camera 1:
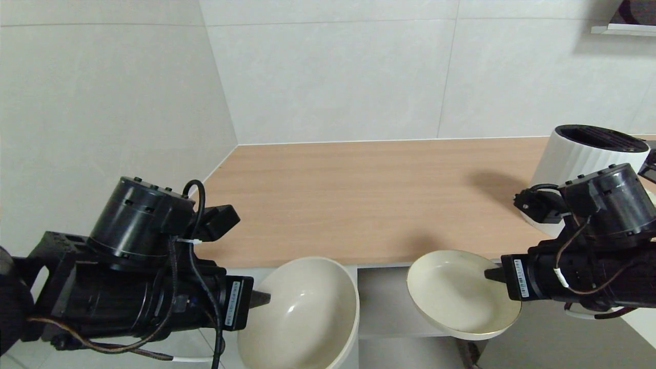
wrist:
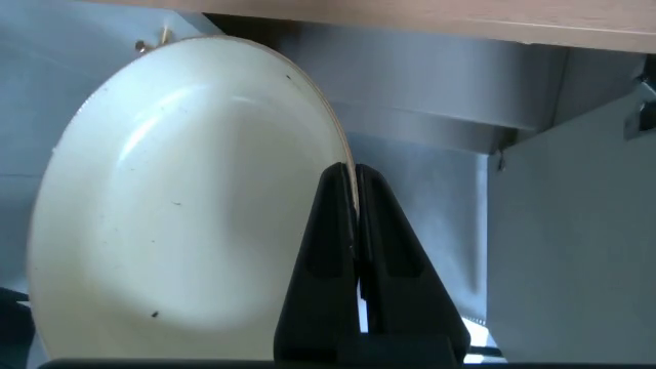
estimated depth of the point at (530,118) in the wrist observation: 46.7cm.
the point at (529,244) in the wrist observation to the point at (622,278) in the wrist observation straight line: 22.4cm.
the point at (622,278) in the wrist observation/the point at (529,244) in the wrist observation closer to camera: The point at (622,278) in the wrist observation.
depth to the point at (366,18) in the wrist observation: 15.9cm.
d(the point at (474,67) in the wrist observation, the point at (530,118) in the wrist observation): 10.6cm.
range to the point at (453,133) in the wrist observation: 75.3cm.
